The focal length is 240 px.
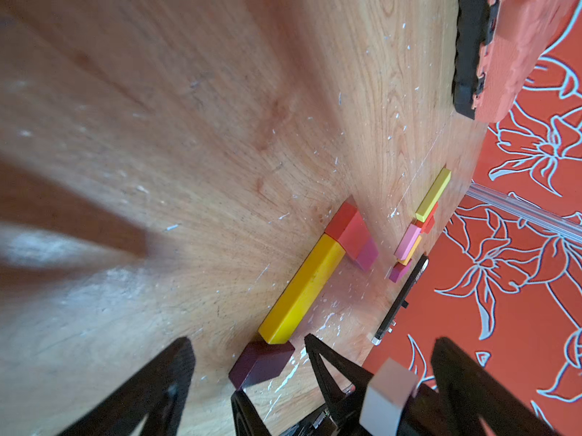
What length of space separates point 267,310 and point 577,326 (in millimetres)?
901

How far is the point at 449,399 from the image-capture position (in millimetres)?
81

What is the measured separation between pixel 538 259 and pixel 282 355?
87.7 cm

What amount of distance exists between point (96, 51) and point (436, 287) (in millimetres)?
927

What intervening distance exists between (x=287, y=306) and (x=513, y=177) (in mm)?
815

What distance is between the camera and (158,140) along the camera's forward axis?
0.289 feet

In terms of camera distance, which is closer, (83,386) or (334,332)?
(83,386)

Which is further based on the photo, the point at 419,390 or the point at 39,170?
the point at 419,390

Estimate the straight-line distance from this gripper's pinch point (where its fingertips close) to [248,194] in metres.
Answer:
0.07

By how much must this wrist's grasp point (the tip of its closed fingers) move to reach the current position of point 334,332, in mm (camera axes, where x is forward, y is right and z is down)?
(262, 57, 109)

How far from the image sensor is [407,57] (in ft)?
0.56

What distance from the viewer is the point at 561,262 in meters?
0.65

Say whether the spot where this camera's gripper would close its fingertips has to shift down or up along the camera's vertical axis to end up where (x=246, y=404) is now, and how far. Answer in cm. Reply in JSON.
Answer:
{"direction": "down", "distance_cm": 8.0}

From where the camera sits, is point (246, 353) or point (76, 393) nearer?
point (76, 393)

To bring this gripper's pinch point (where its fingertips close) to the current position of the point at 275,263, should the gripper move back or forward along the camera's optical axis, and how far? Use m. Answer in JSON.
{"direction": "forward", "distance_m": 0.077}

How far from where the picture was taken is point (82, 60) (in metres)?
0.07

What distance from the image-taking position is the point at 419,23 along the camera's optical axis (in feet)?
0.53

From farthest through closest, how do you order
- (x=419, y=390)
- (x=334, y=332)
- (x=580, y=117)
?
(x=580, y=117)
(x=334, y=332)
(x=419, y=390)

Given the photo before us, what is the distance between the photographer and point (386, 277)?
45.4 cm

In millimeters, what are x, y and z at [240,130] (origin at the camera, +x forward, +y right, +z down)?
(108, -21, -36)

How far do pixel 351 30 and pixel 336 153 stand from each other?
6.5 centimetres

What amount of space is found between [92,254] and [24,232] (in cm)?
1.8

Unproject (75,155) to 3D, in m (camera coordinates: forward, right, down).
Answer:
(0.076, -0.062, -0.017)

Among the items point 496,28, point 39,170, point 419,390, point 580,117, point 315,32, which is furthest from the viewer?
point 580,117

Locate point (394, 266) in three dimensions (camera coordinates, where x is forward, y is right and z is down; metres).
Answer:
(0.458, 0.200, 0.086)

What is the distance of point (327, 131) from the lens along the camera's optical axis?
0.15m

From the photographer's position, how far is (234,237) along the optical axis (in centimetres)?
13.4
